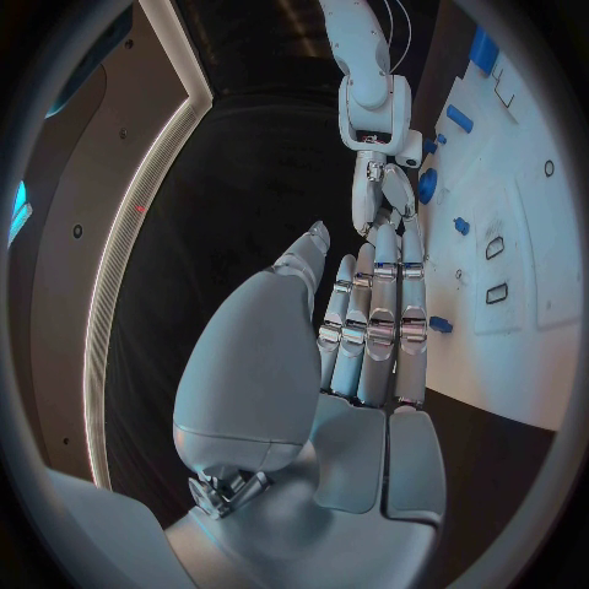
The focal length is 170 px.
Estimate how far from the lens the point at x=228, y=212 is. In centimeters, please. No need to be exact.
73
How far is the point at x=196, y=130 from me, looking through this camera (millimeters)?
961
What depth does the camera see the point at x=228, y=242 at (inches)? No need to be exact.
28
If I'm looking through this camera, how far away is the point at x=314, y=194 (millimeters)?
678
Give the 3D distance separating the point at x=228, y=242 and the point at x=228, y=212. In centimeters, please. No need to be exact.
13
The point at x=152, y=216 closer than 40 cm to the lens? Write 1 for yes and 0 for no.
0
